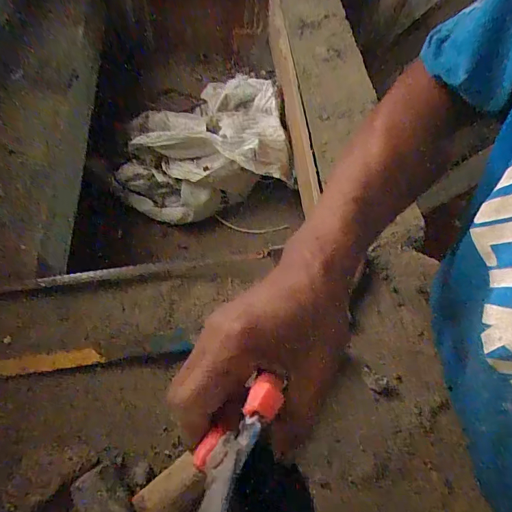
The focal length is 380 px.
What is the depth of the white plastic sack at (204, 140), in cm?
71.7
